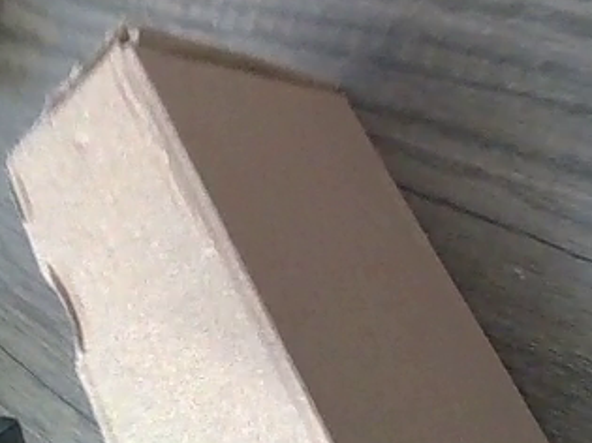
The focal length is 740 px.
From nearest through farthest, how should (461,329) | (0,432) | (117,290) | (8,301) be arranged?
(0,432), (117,290), (461,329), (8,301)

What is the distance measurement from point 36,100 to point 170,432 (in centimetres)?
22.2

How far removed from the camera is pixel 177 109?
167 millimetres

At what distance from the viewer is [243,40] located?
0.266m

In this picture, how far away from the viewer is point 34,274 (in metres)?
0.332

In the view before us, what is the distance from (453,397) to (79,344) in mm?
89

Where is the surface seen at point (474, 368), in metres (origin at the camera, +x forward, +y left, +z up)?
(0.194, -0.048, -0.039)

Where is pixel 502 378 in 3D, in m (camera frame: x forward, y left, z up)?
(0.203, -0.058, -0.044)

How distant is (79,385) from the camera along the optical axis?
0.315 m

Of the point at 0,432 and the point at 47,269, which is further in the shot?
the point at 47,269

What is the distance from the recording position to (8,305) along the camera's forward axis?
0.343 meters

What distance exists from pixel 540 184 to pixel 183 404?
11.6 centimetres

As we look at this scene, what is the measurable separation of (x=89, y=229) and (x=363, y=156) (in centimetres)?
8.8

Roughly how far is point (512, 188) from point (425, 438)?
0.083 meters

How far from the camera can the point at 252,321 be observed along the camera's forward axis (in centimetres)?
14.7

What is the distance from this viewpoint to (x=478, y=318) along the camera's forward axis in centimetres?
21.4

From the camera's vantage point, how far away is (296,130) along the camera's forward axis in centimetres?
20.1

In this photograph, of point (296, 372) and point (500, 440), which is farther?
point (500, 440)

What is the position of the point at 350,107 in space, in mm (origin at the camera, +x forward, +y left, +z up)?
(238, -18, 37)

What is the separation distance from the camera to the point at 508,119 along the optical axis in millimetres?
210

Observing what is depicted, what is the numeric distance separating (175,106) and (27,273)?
19.8cm

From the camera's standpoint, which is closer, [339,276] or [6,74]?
[339,276]

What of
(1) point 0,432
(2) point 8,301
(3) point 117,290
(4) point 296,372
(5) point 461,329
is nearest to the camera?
(1) point 0,432
